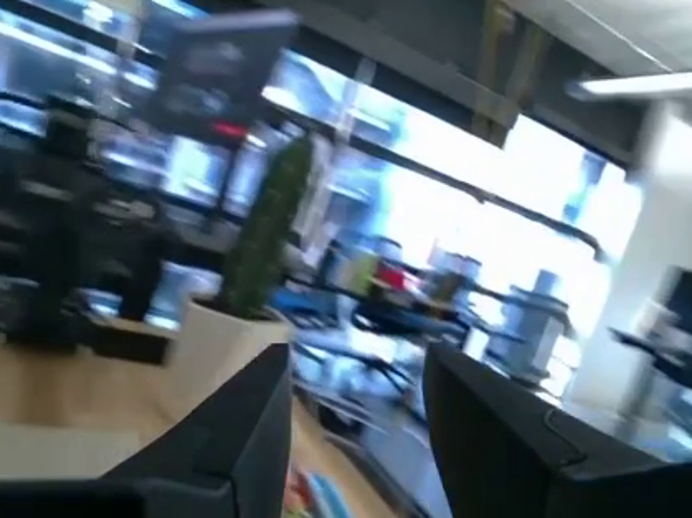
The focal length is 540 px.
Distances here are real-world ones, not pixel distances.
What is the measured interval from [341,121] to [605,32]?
1824 millimetres

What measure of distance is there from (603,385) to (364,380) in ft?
6.644

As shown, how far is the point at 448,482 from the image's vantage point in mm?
90

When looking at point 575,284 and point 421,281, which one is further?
point 575,284

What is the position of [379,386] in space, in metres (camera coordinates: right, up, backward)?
(0.232, -0.928, -3.898)

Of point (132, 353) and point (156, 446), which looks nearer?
point (156, 446)

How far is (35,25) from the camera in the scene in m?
2.891

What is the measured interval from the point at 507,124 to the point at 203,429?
4269mm

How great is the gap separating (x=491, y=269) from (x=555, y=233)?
593mm

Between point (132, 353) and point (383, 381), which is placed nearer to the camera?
point (132, 353)

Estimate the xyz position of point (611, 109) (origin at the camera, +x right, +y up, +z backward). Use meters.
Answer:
(2.040, 1.150, -4.316)

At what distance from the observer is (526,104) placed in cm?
406.8

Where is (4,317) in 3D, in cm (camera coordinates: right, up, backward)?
(-42.8, -7.3, -63.8)

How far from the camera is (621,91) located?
3.991 m

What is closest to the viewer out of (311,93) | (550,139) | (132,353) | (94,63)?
(132,353)

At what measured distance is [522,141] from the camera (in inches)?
163.18

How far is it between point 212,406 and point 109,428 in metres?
0.535

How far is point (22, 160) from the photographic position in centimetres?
52.5

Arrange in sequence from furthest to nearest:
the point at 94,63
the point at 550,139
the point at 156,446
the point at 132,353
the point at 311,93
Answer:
the point at 550,139, the point at 311,93, the point at 94,63, the point at 132,353, the point at 156,446

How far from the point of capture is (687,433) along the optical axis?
314.9 centimetres

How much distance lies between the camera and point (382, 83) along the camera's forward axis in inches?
145.99

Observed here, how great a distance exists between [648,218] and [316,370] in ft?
9.189

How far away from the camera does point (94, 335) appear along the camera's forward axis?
715mm
